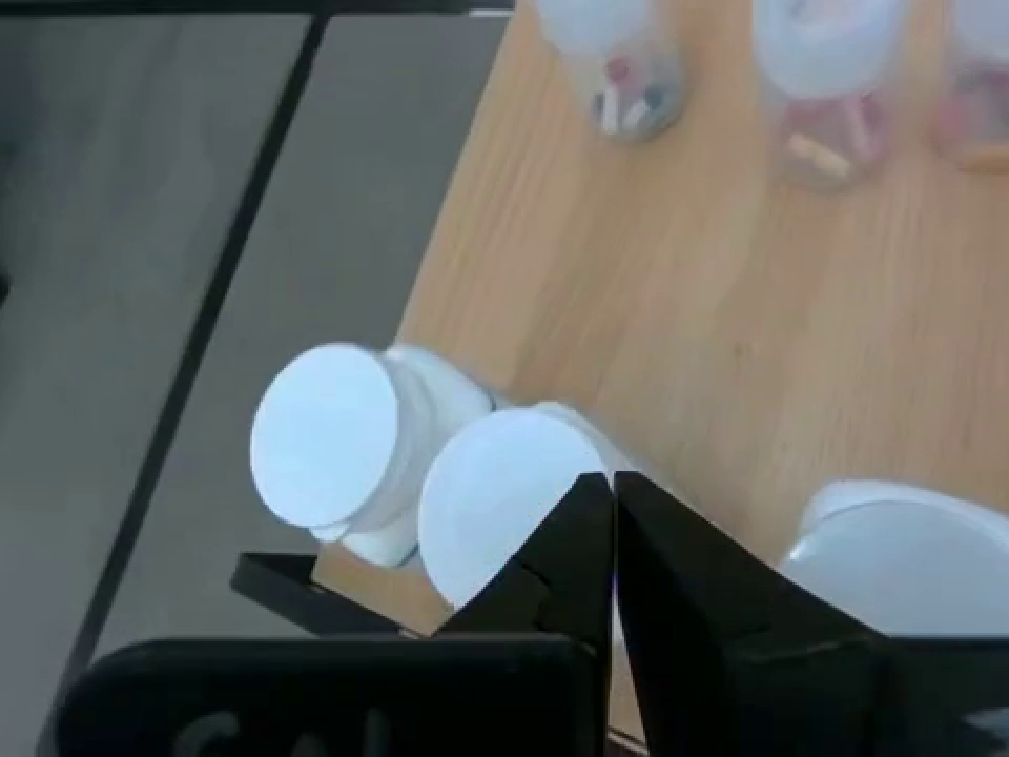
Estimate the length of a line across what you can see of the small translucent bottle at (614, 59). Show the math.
Real size ~ 3.1 cm
Opposite edges: (573, 79), (670, 33)
Size in pixels = sqrt((670 - 573)**2 + (79 - 33)**2) = 107 px
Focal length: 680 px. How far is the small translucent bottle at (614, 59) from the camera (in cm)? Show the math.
Distance = focal length * real size / size in pixels = 680 * 3.1 / 107 = 19.7 cm
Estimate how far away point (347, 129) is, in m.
1.610
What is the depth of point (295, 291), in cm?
156.2
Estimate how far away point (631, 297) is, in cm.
21.1
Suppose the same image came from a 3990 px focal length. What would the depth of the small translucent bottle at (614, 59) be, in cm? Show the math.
Distance = focal length * real size / size in pixels = 3990 * 3.1 / 107 = 115.6 cm
